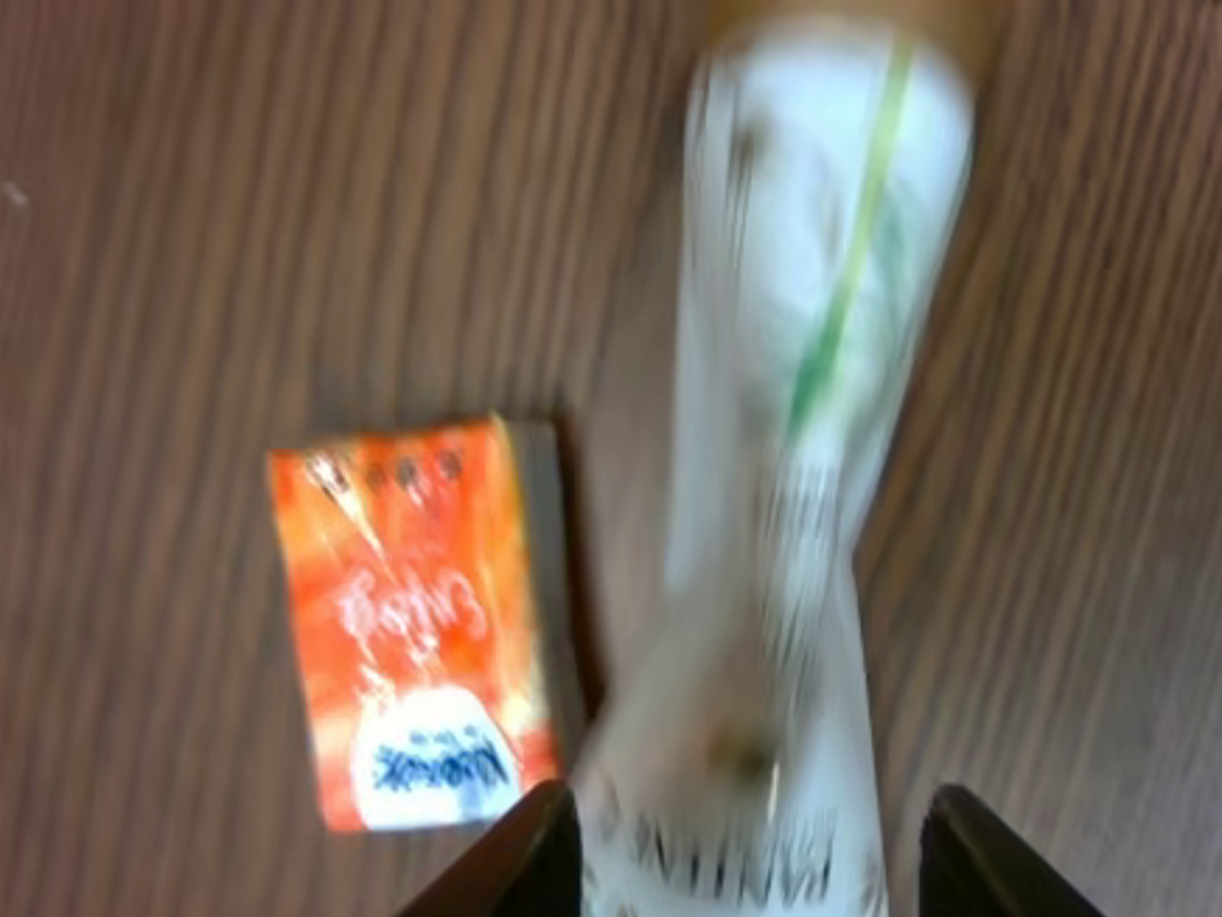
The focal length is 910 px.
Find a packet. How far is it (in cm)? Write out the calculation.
Position in the image: (413, 514)
Endpoints: (408, 436), (462, 822)
Apparent span = sqrt((462 - 408)**2 + (822 - 436)**2) = 390 px
Actual span ~ 7.1 cm
Depth = focal length * actual span / apparent span = 910 * 7.1 / 390 = 16.6 cm
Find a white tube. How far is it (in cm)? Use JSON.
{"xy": [769, 419], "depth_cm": 15.4}
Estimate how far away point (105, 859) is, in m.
0.199
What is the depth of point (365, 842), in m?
0.193
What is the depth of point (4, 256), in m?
0.192
